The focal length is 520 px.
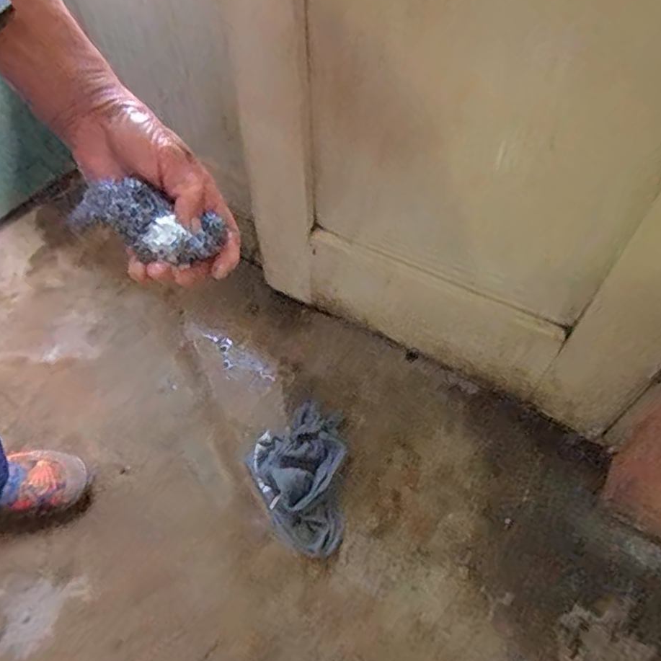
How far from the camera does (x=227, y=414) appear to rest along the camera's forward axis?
766 mm

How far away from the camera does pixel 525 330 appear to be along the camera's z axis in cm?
64.7

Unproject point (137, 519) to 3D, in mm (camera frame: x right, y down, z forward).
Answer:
(-248, 242, 665)

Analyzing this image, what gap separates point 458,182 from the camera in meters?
0.586

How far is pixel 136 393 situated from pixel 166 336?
10.4 cm

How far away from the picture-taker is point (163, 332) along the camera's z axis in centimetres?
84.6

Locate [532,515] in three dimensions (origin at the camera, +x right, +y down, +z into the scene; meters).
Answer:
(0.262, 0.239, 0.672)

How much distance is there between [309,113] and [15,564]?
2.090 ft

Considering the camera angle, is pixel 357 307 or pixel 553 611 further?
pixel 357 307

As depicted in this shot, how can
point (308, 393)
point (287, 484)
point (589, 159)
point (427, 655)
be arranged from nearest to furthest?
point (589, 159) → point (427, 655) → point (287, 484) → point (308, 393)

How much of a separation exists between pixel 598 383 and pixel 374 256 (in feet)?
1.053

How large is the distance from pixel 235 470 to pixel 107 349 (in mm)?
299

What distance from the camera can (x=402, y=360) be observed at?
79.4 cm

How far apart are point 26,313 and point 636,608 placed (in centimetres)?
97.0

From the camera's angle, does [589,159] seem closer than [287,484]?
Yes

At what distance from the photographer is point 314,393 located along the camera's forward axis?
774mm

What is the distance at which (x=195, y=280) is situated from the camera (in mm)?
878

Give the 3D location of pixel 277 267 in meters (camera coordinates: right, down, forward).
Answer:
(-0.081, -0.097, 0.815)

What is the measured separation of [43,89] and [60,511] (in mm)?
539

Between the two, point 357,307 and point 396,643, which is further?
point 357,307

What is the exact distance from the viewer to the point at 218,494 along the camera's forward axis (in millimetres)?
684

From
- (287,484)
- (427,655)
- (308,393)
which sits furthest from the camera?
(308,393)

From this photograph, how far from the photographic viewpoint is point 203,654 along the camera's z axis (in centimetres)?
57.9
